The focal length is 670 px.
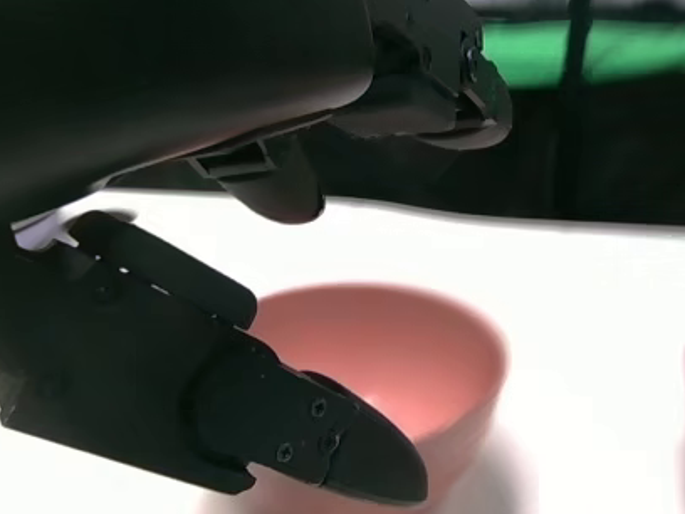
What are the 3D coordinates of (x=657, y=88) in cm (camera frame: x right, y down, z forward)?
(38.9, -20.9, 79.7)

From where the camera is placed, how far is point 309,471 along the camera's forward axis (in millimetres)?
114

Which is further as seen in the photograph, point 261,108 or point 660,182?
point 660,182

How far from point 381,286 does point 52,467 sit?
15.9 centimetres

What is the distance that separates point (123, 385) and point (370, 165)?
0.725m

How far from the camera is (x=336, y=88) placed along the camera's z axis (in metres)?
0.089

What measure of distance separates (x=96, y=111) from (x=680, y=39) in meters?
0.979

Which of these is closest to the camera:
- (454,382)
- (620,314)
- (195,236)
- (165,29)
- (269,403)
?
(165,29)

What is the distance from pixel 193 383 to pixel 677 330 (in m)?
0.343

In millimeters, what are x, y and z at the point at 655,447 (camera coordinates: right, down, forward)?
(134, 82, 275)

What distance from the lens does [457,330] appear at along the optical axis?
276 millimetres

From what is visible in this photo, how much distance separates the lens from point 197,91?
0.073 meters

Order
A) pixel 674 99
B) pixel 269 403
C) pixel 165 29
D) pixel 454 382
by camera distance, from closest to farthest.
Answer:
pixel 165 29, pixel 269 403, pixel 454 382, pixel 674 99

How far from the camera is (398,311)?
0.965ft

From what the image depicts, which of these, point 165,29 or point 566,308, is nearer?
point 165,29

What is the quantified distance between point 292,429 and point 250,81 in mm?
60

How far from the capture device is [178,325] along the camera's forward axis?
98 millimetres

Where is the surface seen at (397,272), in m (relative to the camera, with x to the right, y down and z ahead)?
(0.038, 0.011, 0.461)

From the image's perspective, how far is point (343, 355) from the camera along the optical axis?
301 mm

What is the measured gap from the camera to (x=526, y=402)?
0.311 metres

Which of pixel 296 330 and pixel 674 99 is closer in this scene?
pixel 296 330

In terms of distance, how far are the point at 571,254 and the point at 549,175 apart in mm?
380

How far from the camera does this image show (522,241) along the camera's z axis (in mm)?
505
